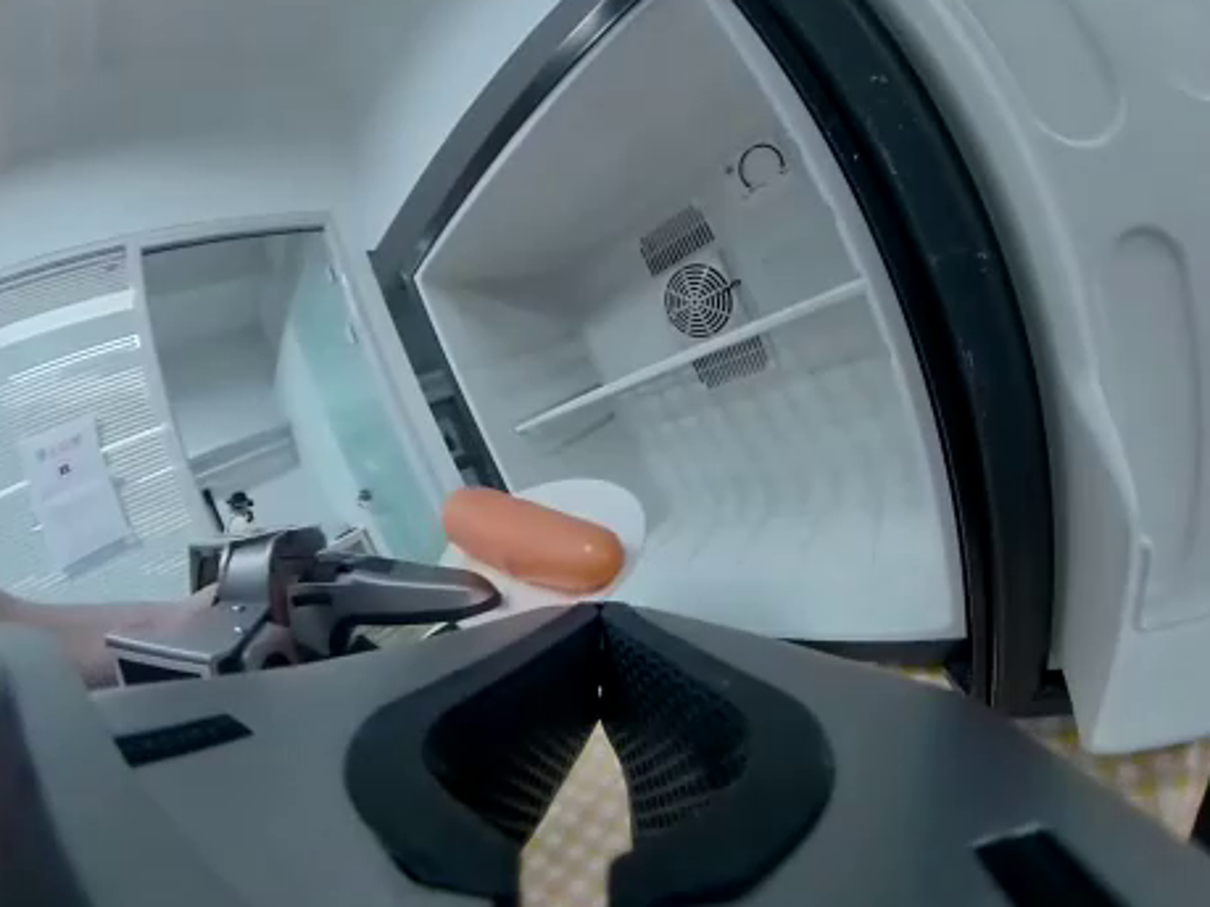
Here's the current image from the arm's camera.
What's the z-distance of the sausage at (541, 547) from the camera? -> 0.183 m
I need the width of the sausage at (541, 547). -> 0.039 m
